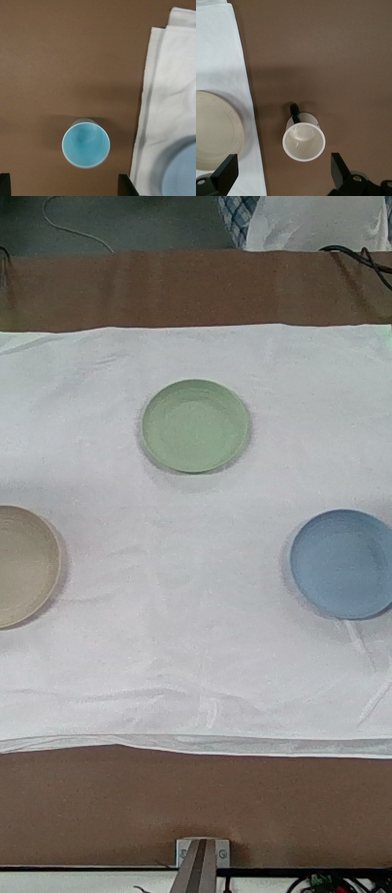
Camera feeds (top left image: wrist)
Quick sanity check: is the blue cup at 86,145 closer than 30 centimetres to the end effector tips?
yes
